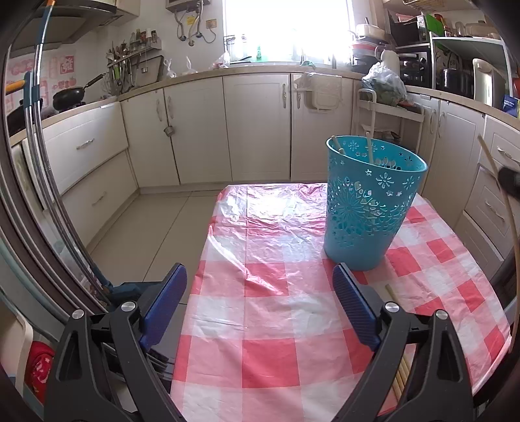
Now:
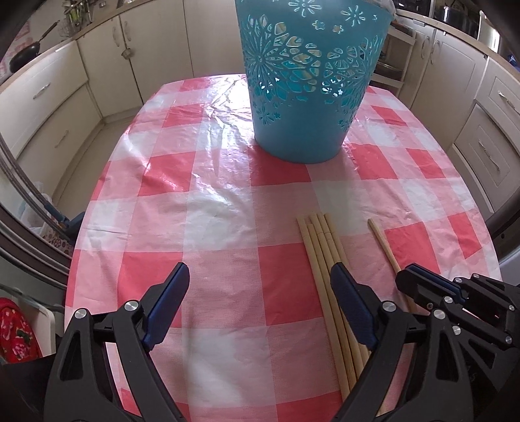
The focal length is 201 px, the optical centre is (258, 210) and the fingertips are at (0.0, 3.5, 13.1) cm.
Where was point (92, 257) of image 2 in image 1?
[207, 343]
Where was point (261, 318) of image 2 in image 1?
[350, 370]
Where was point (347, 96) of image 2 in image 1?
[395, 228]
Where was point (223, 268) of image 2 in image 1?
[324, 345]
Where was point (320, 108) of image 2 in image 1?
[379, 239]
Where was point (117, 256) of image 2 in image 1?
[237, 343]
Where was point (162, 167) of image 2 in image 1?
[261, 274]
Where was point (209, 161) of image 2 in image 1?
[298, 271]
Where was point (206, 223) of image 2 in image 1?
[307, 318]
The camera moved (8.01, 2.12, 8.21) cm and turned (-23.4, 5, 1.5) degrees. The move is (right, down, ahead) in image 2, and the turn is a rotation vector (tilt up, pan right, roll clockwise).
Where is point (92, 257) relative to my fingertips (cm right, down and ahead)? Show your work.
In image 1: (207, 343)
Lens distortion: too large to triangulate
Estimated depth ≈ 12.9 cm
Right of the camera ≈ -14.8 cm
Down from the camera ≈ 4.2 cm
From the fingertips = (right, down, depth) - fingertips = (-14.8, 4.2, 12.9) - (0.0, 3.5, 13.1) = (-14.8, 0.7, -0.2) cm
Between the fingers? no
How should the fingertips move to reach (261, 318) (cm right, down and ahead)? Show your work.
In image 1: (350, 370)
Lens distortion: too large to triangulate
Estimated depth ≈ 11.5 cm
Right of the camera ≈ 0.2 cm
Down from the camera ≈ 6.9 cm
From the fingertips = (right, down, depth) - fingertips = (0.2, 6.9, 11.5) - (0.0, 3.5, 13.1) = (0.2, 3.4, -1.6) cm
Between the fingers? no
